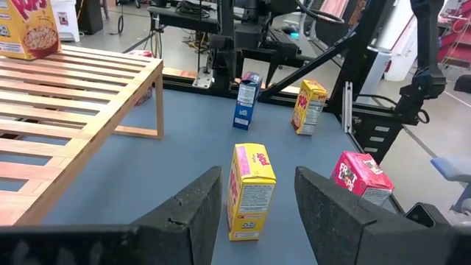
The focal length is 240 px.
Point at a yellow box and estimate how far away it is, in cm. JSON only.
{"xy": [252, 179], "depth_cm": 27.7}
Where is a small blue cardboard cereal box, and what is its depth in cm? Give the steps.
Position in the image: (251, 82)
Edge pixels: (239, 128), (253, 72)
Apparent size = √((253 − 239)² + (128 − 72)²) = 58 px
Actual size ≈ 13.7 cm
Depth = focal length × actual size ÷ apparent size = 240 × 13.7 ÷ 58 = 56.7 cm
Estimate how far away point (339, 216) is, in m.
0.067
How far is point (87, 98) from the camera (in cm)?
28.3
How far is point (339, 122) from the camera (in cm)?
70.1
